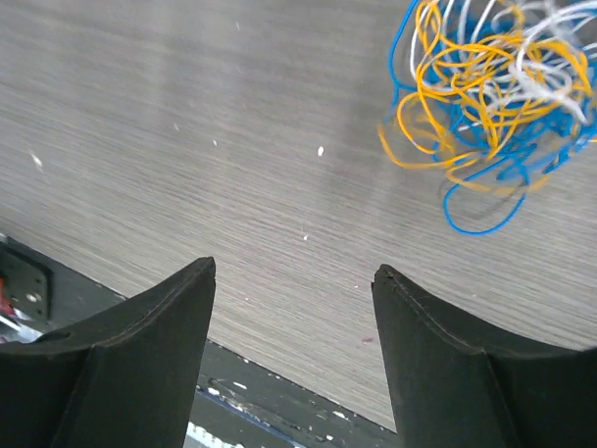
(1) I'd like the distance from the camera to the spot at pixel column 267, row 242.
Solution: around 287 mm
(2) Depth ordering question: the spot at pixel column 596, row 354 in front of the spot at pixel column 554, row 281 relative to the camera? True or false?
Solution: true
(3) Distance of the spot at pixel column 384, row 140 from the lens?
Solution: around 233 mm
(4) Could you estimate how far the spot at pixel column 93, row 121 is from the camera?
Solution: around 314 mm
(5) Which of these two is further from the camera: the spot at pixel column 422, row 350, the spot at pixel column 212, row 84?
Solution: the spot at pixel column 212, row 84
(6) what's the real distance the spot at pixel column 596, row 354 to the spot at pixel column 267, row 242
Solution: around 252 mm
(7) Checking: how far is the spot at pixel column 212, row 84 from the spot at pixel column 93, row 121?
Solution: around 120 mm
